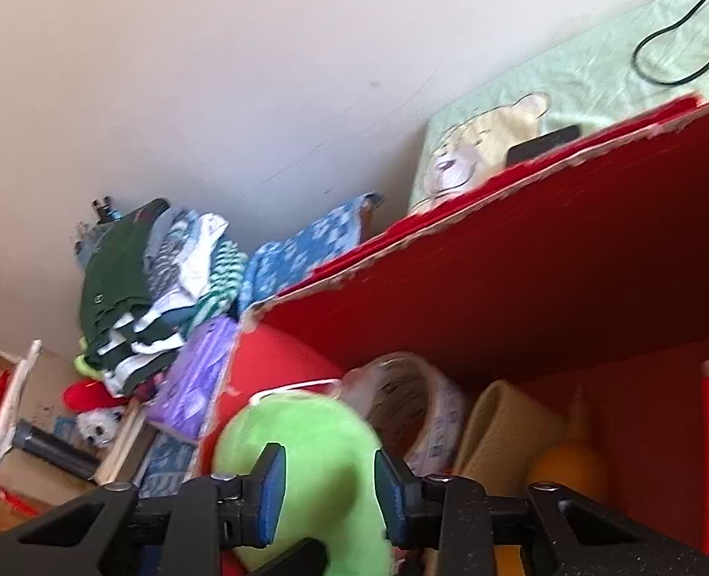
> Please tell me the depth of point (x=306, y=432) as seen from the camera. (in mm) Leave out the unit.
174
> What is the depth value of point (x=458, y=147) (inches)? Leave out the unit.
18.5
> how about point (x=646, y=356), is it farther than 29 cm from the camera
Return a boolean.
false
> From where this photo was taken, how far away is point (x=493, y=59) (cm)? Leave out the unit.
49.2
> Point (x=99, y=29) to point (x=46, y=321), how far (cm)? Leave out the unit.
119.3
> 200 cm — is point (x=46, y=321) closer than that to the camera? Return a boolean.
true
